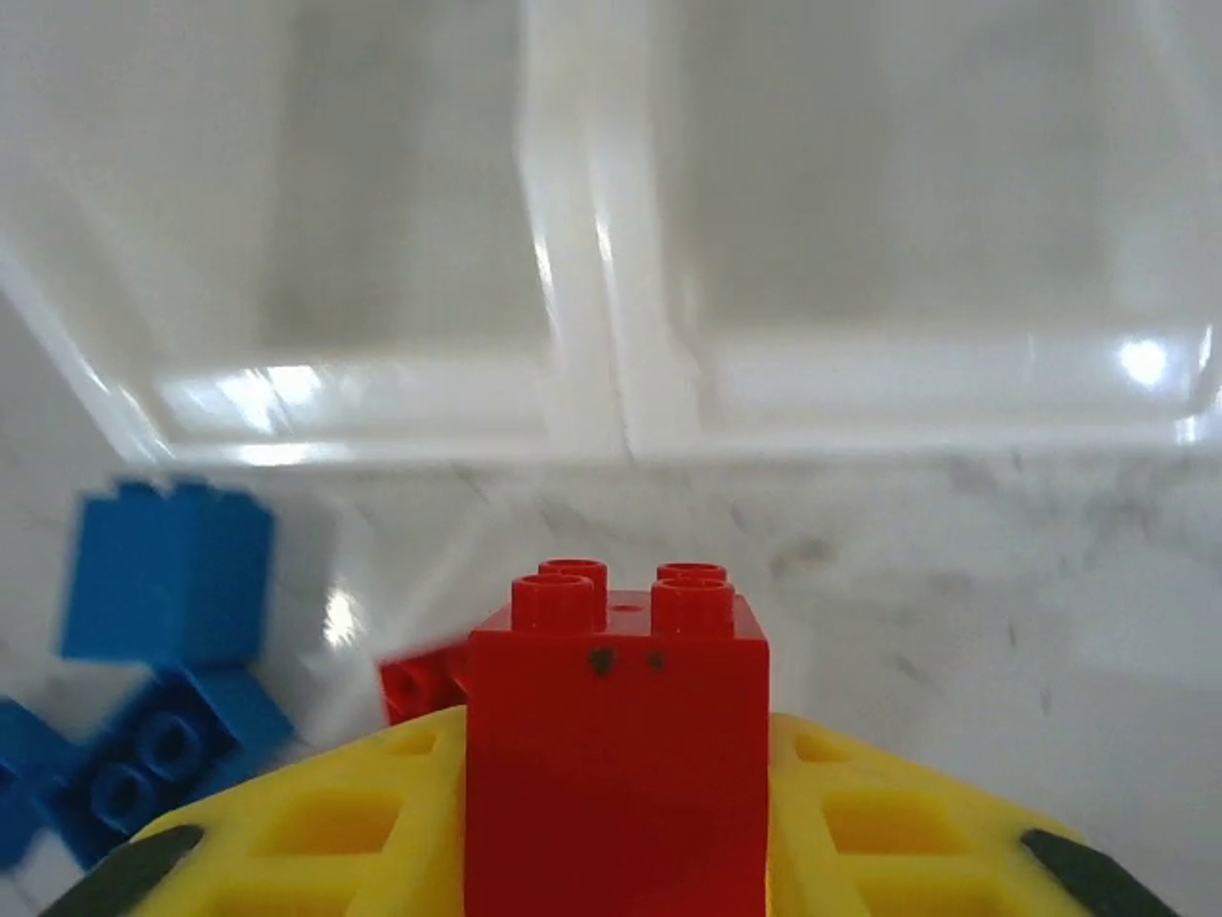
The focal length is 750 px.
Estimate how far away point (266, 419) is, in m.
0.168
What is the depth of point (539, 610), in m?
0.078
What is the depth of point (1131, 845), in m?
0.153
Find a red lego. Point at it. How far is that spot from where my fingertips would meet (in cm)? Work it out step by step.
Where the fingertips would meet: at (615, 754), depth ≈ 9.3 cm
Red lego: at (617, 711), depth ≈ 7.4 cm
Ahead = object depth - fingertip depth = 7.4 - 9.3 = -1.9 cm
Right of the fingertips ≈ 0.0 cm
Down from the fingertips ≈ -1.2 cm
Straight-line distance = √(ahead² + right² + down²) = √((-1.9)² + 0.0² + (-1.2)²) = 2.2 cm
